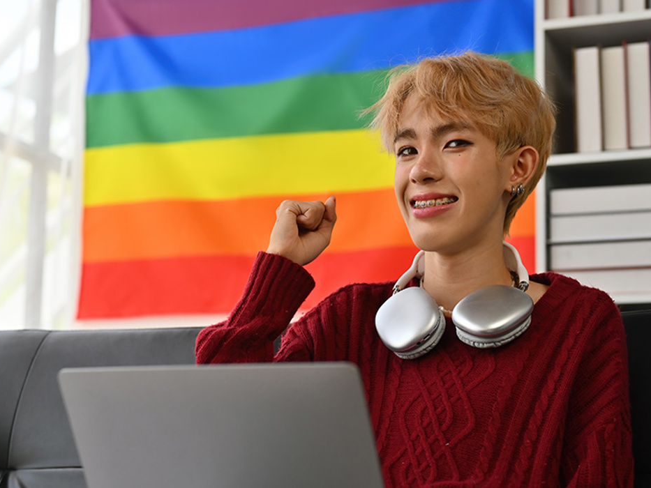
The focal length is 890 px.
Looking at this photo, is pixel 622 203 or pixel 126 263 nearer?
pixel 622 203

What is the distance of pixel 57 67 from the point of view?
2.87 meters

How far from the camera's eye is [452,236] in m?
1.31

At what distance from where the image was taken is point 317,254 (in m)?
1.42

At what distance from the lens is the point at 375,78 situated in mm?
2543

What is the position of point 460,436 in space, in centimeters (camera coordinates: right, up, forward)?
(18, -26, 119)

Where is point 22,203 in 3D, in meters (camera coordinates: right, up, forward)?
(-0.93, 0.12, 2.71)

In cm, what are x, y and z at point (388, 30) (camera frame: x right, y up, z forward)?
(18, 62, 258)

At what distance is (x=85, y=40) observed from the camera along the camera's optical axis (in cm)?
285

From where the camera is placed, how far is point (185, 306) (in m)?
2.63

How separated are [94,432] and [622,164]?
1.66 meters

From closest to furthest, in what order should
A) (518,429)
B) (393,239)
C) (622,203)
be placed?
(518,429), (622,203), (393,239)

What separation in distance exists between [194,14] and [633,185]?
145 cm

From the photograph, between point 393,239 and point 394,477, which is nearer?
point 394,477

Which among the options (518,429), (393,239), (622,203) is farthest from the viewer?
(393,239)

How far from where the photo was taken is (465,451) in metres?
1.19

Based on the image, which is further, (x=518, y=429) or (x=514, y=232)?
(x=514, y=232)

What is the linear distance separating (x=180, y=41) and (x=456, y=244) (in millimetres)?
1713

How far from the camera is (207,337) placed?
4.40 ft

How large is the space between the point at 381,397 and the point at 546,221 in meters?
1.00

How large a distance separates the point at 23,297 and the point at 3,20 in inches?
32.8

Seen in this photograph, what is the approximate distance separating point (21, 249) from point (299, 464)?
2136 mm

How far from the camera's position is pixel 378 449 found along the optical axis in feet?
4.08
